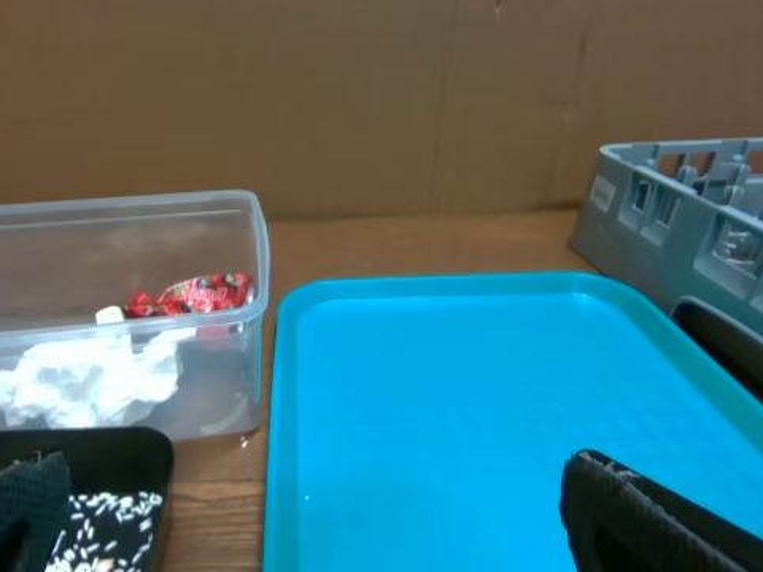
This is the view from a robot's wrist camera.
| left or right from the gripper to the white tissue at [81, 382] | left |
| TCP lateral offset to the tray at [455, 378] | 3.8 inches to the right |
| gripper approach offset of the white tissue at [81, 382] | 6.2 inches |
